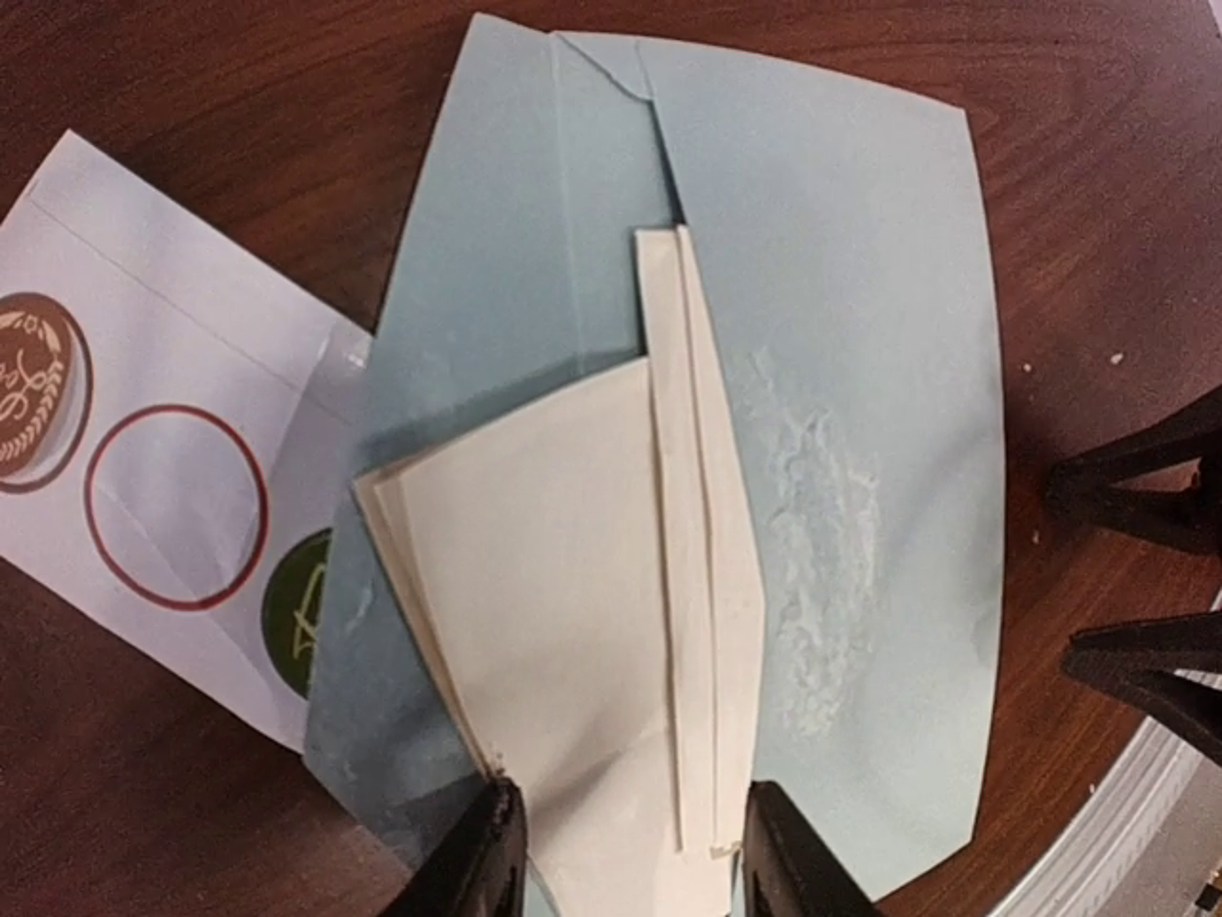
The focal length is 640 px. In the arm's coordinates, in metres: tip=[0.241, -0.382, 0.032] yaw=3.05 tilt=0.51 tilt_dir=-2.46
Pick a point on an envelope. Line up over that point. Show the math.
Envelope: pixel (825, 190)
Spot straight below the gripper: (597, 761)
Gap right in the picture ≈ 0.052 m
Gap up in the picture ≈ 0.111 m
Picture right, in the arm's axes = (cos(yaw), sin(yaw)) = (cos(3.05), sin(3.05)) = (-0.996, 0.091)
Picture up, in the arm's axes = (-sin(yaw), cos(yaw)) = (-0.091, -0.996)
Move = gap right * picture right + gap up * picture up = 0.052 * (-0.996, 0.091) + 0.111 * (-0.091, -0.996) = (-0.062, -0.106) m
Target = tip + move = (0.241, -0.382) + (-0.062, -0.106) = (0.179, -0.488) m
Distance to move = sqrt((-0.062)^2 + (-0.106)^2) = 0.123 m
Lined up before moving (within 0.02 m)? 0.123 >= 0.02, so no
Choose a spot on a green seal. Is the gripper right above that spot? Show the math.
Green seal: pixel (294, 587)
Spot straight below the gripper: (597, 761)
Gap right in the picture ≈ -0.049 m
Gap up in the picture ≈ 0.035 m
Picture right, in the arm's axes = (cos(yaw), sin(yaw)) = (cos(3.05), sin(3.05)) = (-0.996, 0.091)
Picture up, in the arm's axes = (-sin(yaw), cos(yaw)) = (-0.091, -0.996)
Move = gap right * picture right + gap up * picture up = -0.049 * (-0.996, 0.091) + 0.035 * (-0.091, -0.996) = (0.046, -0.039) m
Target = tip + move = (0.241, -0.382) + (0.046, -0.039) = (0.287, -0.421) m
Distance to move = sqrt(0.046^2 + (-0.039)^2) = 0.060 m
Lined up (within 0.02 m)? 0.060 >= 0.02, so no
